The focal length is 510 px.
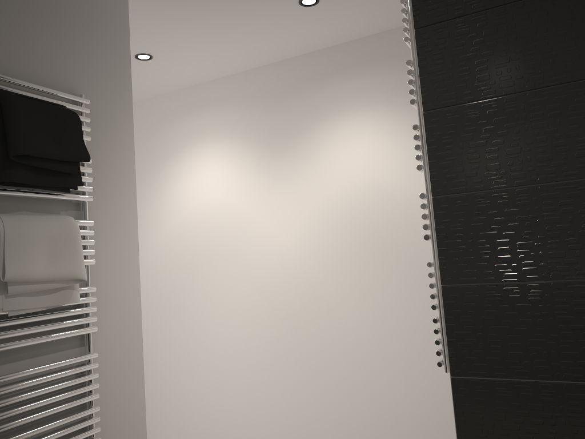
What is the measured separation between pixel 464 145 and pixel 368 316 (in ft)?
5.24

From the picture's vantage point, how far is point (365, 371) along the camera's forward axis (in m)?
2.92

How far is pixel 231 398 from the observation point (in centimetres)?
335

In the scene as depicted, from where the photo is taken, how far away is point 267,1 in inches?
100

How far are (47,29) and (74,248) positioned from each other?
31.1 inches

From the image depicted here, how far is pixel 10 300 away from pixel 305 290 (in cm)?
190

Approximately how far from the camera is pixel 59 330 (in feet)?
5.59

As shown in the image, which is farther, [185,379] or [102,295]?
[185,379]

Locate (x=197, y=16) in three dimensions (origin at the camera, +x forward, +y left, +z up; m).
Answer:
(2.64, 0.50, 0.97)

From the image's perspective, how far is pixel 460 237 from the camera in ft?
5.15

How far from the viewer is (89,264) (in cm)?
179

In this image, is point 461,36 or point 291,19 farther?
point 291,19

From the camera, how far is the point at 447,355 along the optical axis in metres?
1.63

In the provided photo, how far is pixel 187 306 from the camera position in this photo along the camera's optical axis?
3568mm

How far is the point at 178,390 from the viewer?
3561 millimetres

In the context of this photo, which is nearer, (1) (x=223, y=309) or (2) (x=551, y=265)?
(2) (x=551, y=265)

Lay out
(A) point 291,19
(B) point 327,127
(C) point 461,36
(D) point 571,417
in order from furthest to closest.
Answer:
(B) point 327,127 > (A) point 291,19 > (C) point 461,36 > (D) point 571,417

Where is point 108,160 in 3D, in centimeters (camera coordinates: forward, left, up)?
(197, 72, 16)

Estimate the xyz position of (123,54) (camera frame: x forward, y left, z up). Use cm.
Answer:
(211, 70, 62)

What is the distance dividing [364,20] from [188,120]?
148 cm

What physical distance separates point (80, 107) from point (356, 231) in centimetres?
172

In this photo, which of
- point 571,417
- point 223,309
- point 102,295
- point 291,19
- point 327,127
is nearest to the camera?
point 571,417

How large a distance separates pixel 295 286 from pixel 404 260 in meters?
0.72
